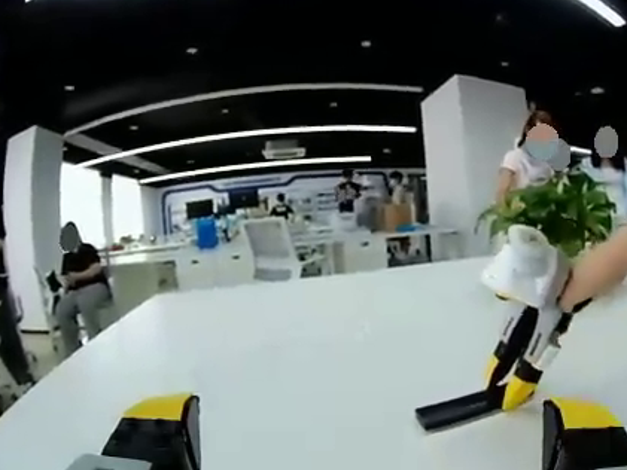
Find the depth of the spot at pixel column 377, row 463. [cm] Tell me briefly.
=> I'd say 24 cm.
Find the depth of the spot at pixel column 468, row 261. [cm] Tell me briefly.
=> I'd say 115 cm.
Find the depth of the spot at pixel column 227, row 250. [cm] Tell me briefly.
=> I'd say 298 cm.
Find the depth of the spot at pixel column 618, row 305. [cm] Tell me briefly.
=> I'd say 43 cm.
Find the depth of the spot at pixel column 276, row 177. [cm] Tell me briefly.
=> I'd say 556 cm.
